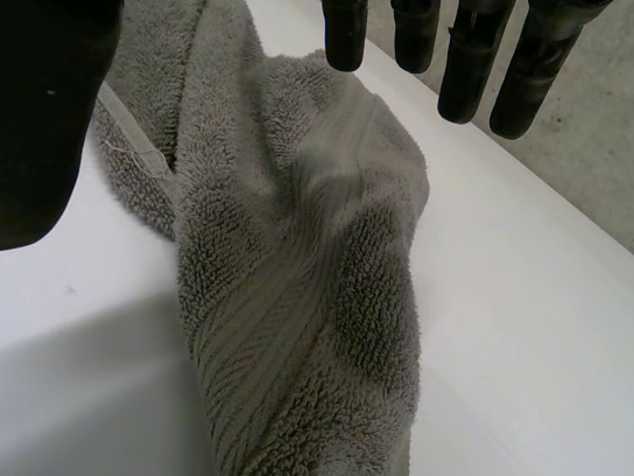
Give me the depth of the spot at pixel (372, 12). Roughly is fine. 77 centimetres or so.
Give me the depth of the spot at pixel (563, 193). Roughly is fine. 67 centimetres or so.
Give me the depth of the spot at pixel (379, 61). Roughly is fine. 72 centimetres or so.
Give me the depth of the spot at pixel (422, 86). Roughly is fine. 73 centimetres or so.
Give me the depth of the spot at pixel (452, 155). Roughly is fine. 58 centimetres or so.
